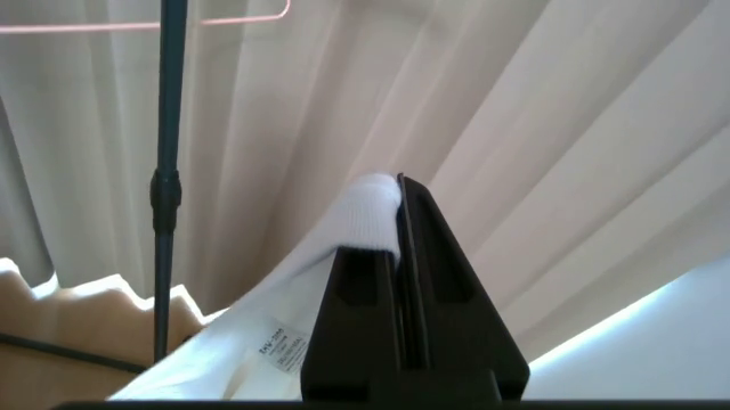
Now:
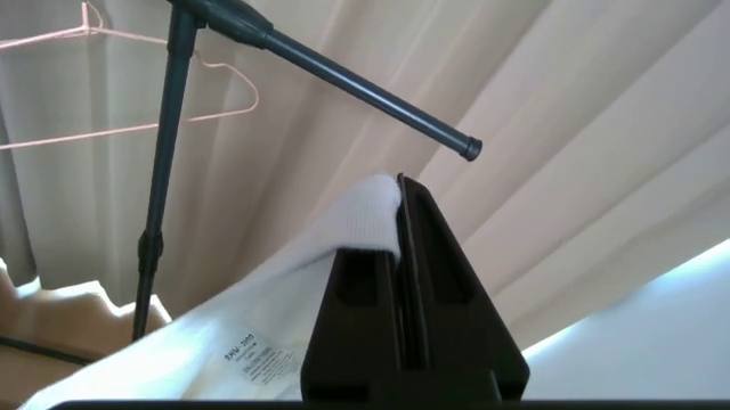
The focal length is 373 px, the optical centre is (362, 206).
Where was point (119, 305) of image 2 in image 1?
[144, 298]
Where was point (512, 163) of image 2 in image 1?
[605, 59]
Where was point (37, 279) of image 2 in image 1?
[54, 278]
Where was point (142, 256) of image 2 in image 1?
[155, 205]
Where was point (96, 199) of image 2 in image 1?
[105, 175]
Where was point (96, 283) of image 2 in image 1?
[117, 276]
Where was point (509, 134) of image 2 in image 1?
[604, 16]
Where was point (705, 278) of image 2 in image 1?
out of view
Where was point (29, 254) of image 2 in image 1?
[41, 248]
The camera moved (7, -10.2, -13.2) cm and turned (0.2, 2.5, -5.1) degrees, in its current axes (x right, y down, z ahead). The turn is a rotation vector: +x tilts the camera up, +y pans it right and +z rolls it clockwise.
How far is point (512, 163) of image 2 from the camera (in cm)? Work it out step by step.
Match in image 1: (605, 59)
Lens distortion: small
Corrected for the turn = (605, 59) rotated by (-0.2, -2.5, 5.1) degrees = (594, 85)
Parallax in x = 594 - 512 = 82 px
Pixels from centre = 594 - 362 = 232 px
Depth = (focal length · move right - pixels from centre · move ahead) / parallax = (373 · 7 - 232 · (-13.2)) / 82 = (2611 - (-3062.4)) / 82 = 5673.4 / 82 = 69.2 cm
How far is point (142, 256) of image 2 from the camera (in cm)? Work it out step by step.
Match in image 1: (155, 205)
Lens distortion: small
Corrected for the turn = (155, 205) rotated by (-0.2, -2.5, 5.1) degrees = (134, 187)
Parallax in y = 187 - 256 = -69 px
Pixels from centre = 187 - 206 = -19 px
Depth = (focal length · move down - pixels from centre · move ahead) / parallax = (373 · (-10.2) - (-19) · (-13.2)) / (-69) = (-3804.6 - 250.8) / (-69) = -4055.4 / (-69) = 58.8 cm
